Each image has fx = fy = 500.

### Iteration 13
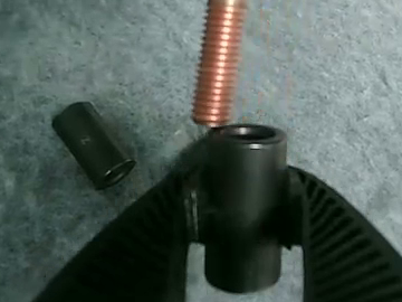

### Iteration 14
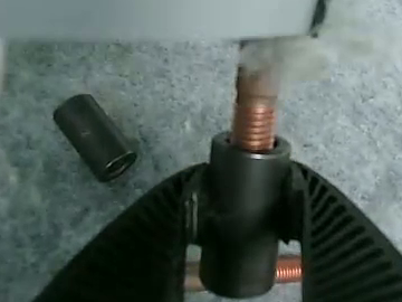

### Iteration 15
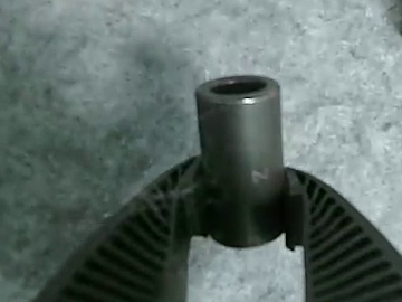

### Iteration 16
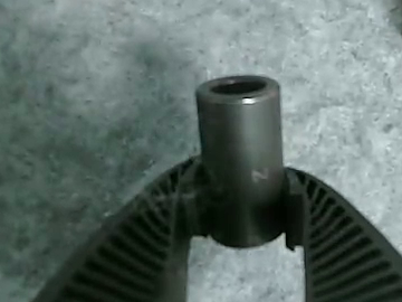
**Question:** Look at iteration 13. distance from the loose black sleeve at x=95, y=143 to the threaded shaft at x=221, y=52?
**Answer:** Around 10.7 cm.

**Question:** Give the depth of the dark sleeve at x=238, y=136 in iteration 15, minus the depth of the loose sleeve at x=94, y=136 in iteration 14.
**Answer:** -9.7 cm.

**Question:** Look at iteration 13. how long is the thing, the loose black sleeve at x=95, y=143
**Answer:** Around 3.7 cm.

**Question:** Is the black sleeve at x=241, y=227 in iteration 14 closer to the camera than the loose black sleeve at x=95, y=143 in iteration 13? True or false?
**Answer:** True.

